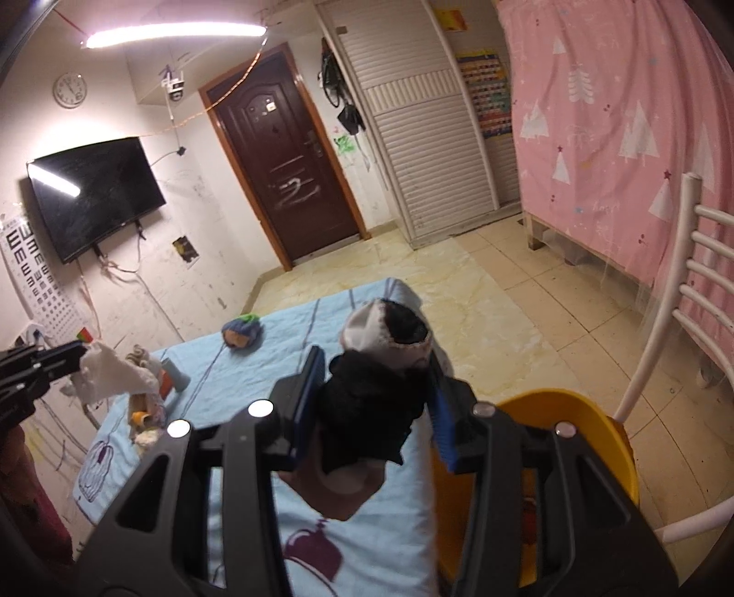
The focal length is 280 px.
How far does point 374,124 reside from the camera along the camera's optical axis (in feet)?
5.342

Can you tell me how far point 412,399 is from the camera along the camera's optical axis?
0.095 metres

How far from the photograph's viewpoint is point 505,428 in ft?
0.219

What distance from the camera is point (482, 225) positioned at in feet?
6.683

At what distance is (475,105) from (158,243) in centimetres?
234.1

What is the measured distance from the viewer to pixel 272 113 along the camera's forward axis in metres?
2.051

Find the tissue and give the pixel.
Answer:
(112, 374)

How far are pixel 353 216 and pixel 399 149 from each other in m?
0.944

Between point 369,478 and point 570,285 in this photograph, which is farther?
point 570,285

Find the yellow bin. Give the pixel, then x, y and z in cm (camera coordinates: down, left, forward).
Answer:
(592,426), at (15.2, -24.6, 21.3)

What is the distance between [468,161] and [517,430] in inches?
82.27

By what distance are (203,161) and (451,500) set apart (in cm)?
284.9

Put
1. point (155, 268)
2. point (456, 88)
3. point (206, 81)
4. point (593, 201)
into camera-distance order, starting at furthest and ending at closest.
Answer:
point (206, 81) → point (456, 88) → point (155, 268) → point (593, 201)

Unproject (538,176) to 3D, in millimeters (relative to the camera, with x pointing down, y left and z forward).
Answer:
(-583, -857, 1183)

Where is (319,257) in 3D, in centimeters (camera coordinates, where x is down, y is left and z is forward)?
(-31.4, 50.3, 270.3)

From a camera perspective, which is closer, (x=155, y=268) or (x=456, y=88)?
(x=155, y=268)

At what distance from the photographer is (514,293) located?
4.338ft

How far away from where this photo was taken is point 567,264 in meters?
1.313

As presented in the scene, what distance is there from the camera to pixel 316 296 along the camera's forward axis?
2.080m

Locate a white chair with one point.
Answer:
[664, 321]
